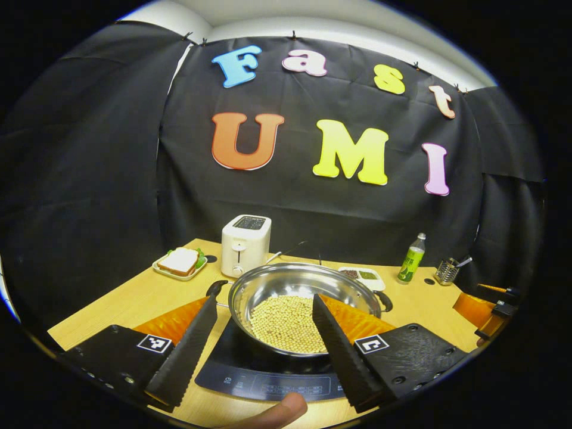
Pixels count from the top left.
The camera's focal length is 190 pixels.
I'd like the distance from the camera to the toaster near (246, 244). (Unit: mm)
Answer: 474
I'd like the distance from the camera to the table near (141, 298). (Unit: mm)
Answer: 295
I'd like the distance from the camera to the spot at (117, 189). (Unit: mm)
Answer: 482
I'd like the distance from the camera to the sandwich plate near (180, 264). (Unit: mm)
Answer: 439
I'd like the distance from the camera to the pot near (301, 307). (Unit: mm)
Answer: 335
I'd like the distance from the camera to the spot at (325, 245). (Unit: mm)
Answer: 816
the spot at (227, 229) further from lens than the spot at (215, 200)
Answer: No
